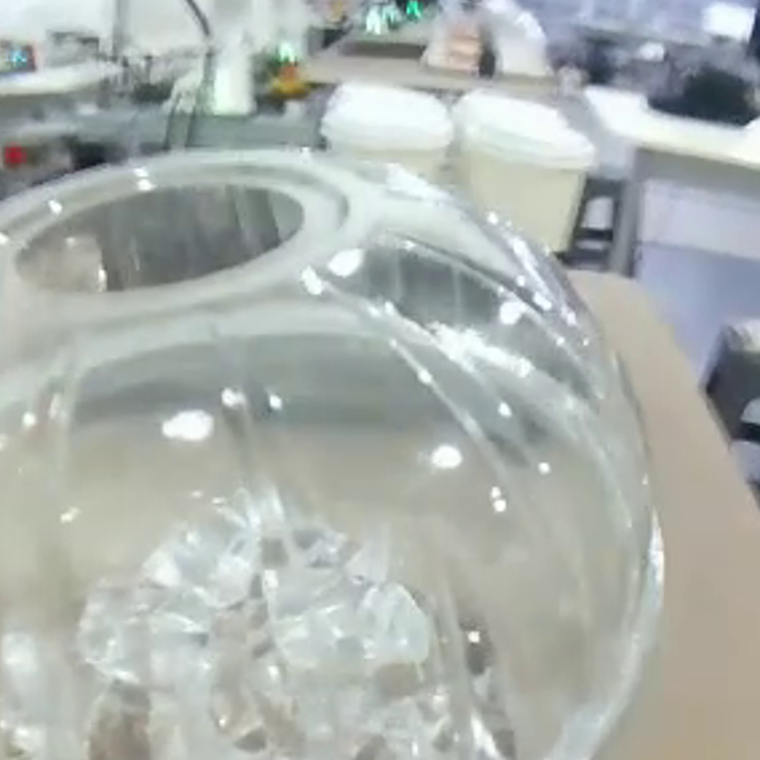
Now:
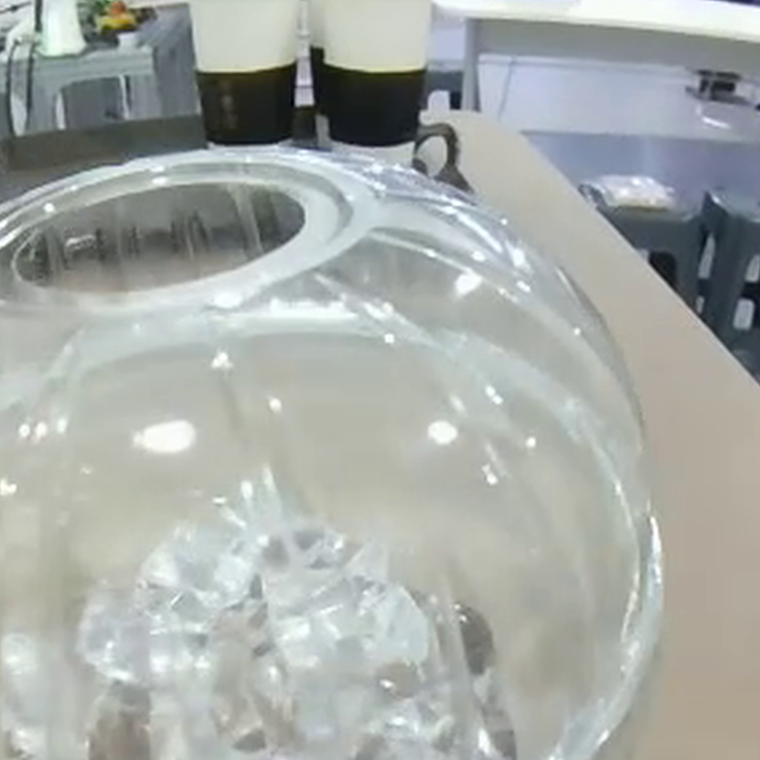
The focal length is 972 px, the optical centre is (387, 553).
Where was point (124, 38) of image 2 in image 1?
[292, 107]
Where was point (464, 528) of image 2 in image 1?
moved
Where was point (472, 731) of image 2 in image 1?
moved
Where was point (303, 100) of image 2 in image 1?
hidden
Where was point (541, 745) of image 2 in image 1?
moved
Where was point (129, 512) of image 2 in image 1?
moved
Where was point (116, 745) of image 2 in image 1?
moved
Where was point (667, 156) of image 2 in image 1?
out of view
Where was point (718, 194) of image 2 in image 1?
out of view
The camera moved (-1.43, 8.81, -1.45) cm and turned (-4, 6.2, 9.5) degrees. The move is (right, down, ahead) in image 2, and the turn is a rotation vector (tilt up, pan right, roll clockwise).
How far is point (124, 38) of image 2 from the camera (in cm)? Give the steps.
Match in image 1: (292, 107)
Lens distortion: too large to triangulate
Estimated depth ≈ 215.1 cm
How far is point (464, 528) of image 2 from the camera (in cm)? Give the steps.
Match in image 1: it moved, so can't triangulate
Estimated depth ≈ 8.6 cm
